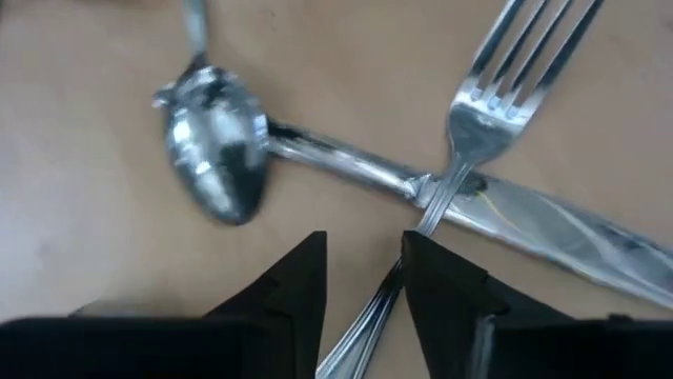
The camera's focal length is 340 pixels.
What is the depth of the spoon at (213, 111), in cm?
13.5
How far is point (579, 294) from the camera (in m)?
0.109
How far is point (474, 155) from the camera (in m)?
0.119
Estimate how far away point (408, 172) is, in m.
0.121
